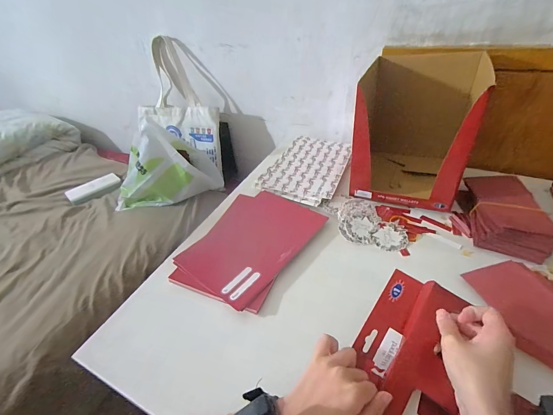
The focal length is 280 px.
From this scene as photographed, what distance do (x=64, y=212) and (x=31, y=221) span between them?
8.6 cm

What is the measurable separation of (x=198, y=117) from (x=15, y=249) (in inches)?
25.39

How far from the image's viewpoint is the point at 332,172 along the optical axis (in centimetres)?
69.3

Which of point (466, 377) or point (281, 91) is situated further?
point (281, 91)

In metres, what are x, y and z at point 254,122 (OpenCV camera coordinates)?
(-0.076, -0.295, 0.977)

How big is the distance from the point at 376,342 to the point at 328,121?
65.3cm

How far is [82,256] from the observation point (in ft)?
2.34

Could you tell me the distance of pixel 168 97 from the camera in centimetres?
99.5

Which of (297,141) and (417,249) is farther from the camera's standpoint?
(297,141)

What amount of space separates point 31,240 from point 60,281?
0.26m

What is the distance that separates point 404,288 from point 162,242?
617 millimetres

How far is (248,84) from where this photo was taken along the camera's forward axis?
89.7 centimetres

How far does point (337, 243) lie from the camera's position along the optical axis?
20.76 inches

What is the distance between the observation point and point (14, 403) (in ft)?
1.59

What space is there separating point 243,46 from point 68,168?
0.91 meters

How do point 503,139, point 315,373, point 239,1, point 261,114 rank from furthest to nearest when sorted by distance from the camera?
point 261,114
point 239,1
point 503,139
point 315,373

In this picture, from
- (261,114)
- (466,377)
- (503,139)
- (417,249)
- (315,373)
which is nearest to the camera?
(466,377)

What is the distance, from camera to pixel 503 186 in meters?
0.58

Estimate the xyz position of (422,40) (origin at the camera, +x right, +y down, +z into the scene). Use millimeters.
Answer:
(329, -376, 644)

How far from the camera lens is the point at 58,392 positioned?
1.737ft

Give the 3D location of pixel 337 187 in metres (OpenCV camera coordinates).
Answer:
(0.142, -0.047, 0.651)

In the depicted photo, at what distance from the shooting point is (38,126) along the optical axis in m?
1.19

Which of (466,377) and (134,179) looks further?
(134,179)
